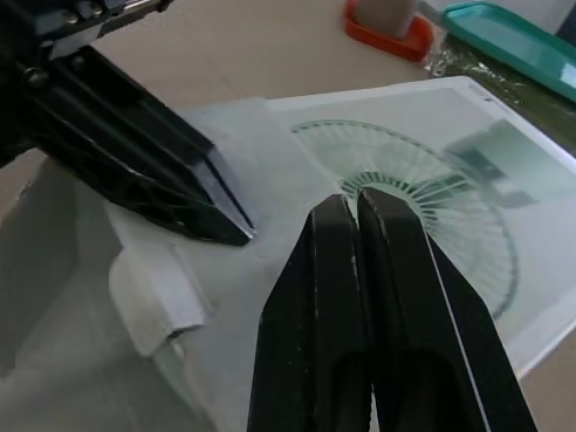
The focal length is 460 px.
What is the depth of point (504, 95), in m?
0.398
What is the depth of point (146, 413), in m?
0.172
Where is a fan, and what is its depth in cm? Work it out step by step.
Position in the image: (363, 153)
Endpoints: (315, 121), (519, 275)
Apparent size = √((519 − 315)² + (275 − 121)²) = 256 px
Physical size ≈ 10.4 cm
Depth = focal length × physical size / apparent size = 460 × 10.4 / 256 = 18.7 cm
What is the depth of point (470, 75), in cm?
41.4
